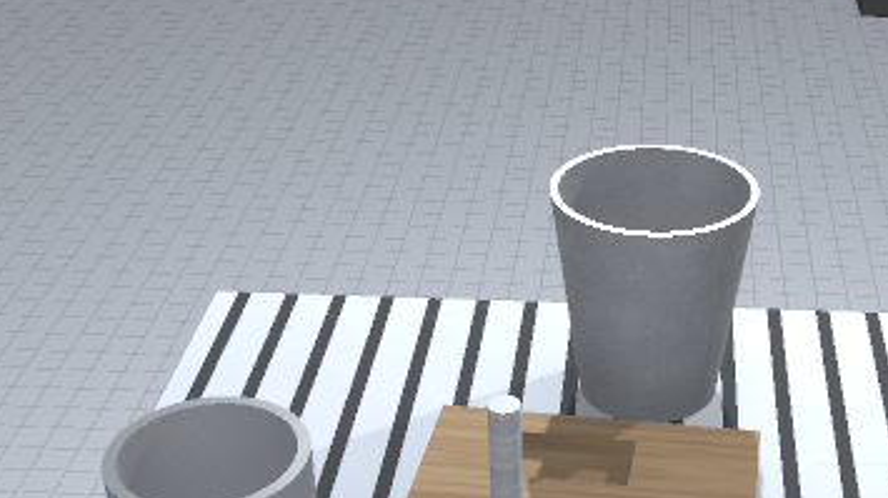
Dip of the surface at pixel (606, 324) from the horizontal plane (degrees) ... 82
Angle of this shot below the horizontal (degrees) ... 28
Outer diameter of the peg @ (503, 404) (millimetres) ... 11
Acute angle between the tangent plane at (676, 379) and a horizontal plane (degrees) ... 82
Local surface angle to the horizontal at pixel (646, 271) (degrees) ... 82
